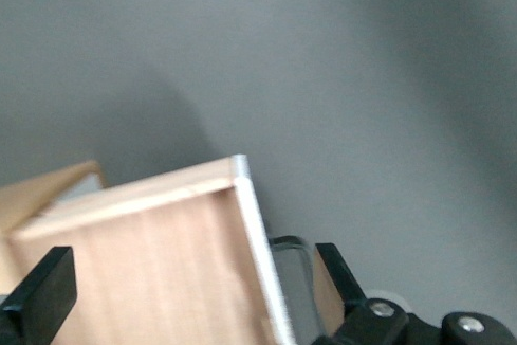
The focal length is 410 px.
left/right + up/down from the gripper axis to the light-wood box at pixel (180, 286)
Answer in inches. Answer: left by 1.2, down by 4.8
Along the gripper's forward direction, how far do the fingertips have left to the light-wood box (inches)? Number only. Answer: 8.7
